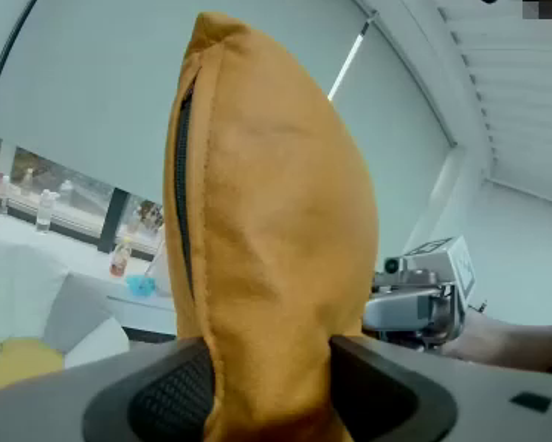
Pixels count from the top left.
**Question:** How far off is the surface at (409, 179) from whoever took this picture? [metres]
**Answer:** 1.895 m.

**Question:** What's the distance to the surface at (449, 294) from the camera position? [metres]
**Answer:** Close to 0.169 m.

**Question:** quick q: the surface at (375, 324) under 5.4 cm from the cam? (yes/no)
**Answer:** no

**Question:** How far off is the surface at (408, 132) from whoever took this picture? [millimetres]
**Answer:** About 1702 mm.

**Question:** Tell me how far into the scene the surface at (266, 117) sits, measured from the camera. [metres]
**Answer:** Approximately 0.077 m.

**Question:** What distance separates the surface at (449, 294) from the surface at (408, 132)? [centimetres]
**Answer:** It's about 200.4 cm.

